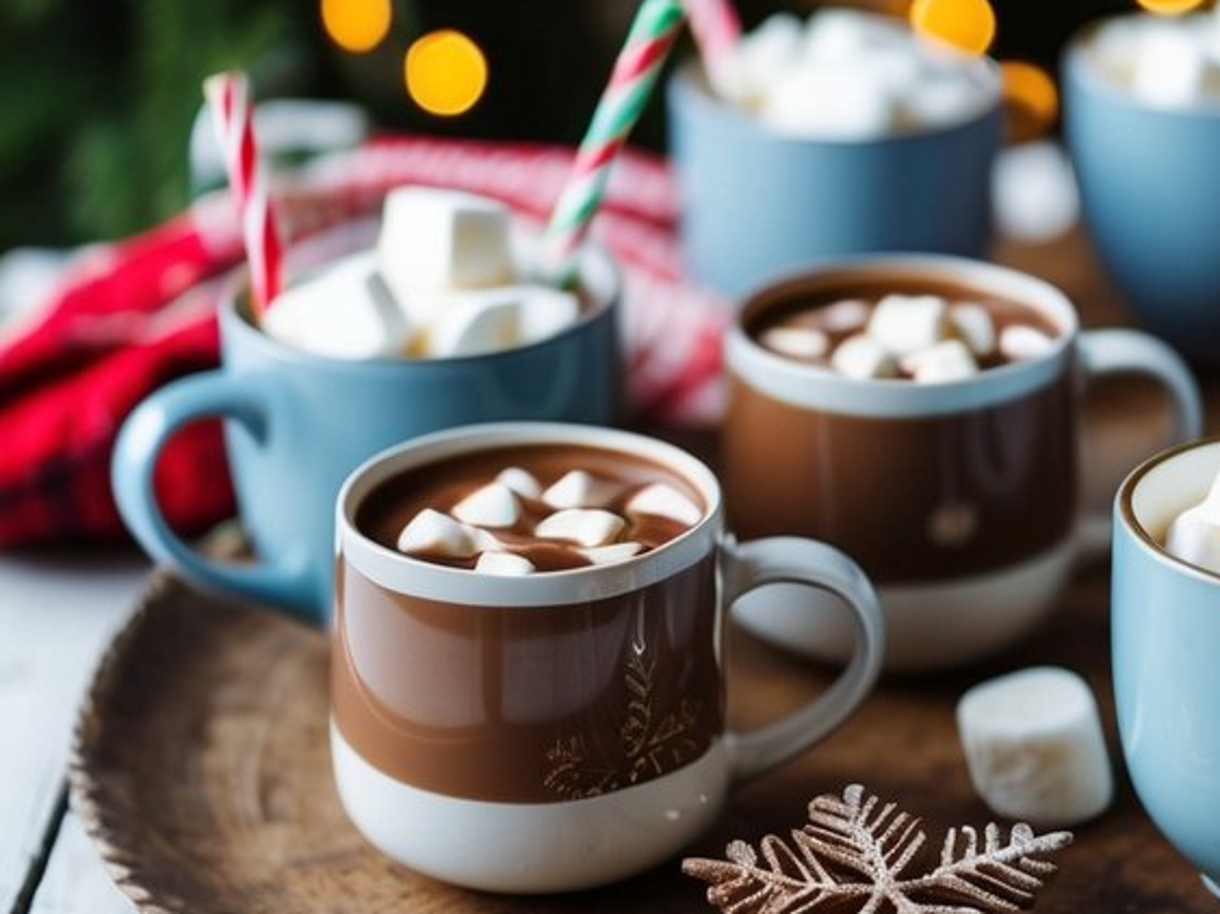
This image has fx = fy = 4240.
the brown ceramic mug seen at [553, 676] breadth: 96 mm
the brown ceramic mug seen at [553, 676] z-depth: 871 mm
depth reading for the glittered snowflake ornament seen at [859, 895]: 881 mm
the glittered snowflake ornament seen at [859, 895] → the brown ceramic mug seen at [553, 676] length: 79 mm
